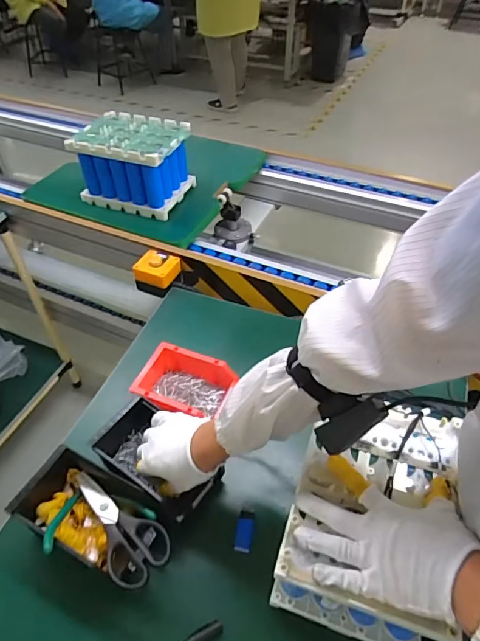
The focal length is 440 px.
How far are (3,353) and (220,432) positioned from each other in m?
1.437

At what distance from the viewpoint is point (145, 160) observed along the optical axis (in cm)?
100.8

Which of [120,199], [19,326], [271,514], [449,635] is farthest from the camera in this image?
[19,326]

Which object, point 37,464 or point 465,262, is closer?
point 465,262

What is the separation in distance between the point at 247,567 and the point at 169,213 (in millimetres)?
845

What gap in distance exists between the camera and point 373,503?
0.450 metres

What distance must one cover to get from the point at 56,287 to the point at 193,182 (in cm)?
68.5

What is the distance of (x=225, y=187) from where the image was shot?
4.065ft

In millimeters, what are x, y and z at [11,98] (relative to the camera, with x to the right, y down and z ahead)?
(-1015, -983, 1936)

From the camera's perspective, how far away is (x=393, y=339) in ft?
1.177

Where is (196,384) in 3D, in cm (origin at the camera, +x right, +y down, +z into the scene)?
(-7.5, 11.0, 75.0)

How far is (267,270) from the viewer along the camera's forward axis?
1004mm

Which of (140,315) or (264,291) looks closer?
(264,291)

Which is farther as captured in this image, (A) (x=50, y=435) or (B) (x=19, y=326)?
(B) (x=19, y=326)

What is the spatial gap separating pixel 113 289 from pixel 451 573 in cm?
219.6

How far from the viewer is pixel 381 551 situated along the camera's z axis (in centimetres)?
42.2

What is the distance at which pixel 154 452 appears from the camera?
0.582 metres

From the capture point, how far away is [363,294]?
1.421 feet

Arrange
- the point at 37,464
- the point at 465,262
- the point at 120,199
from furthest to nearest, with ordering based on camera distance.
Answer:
the point at 37,464
the point at 120,199
the point at 465,262

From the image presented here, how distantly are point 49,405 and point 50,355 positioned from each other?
0.216 meters

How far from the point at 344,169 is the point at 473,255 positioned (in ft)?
3.718

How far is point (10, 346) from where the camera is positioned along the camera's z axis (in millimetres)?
1677

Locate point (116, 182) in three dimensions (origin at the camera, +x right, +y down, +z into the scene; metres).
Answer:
(-0.314, -0.351, 1.108)
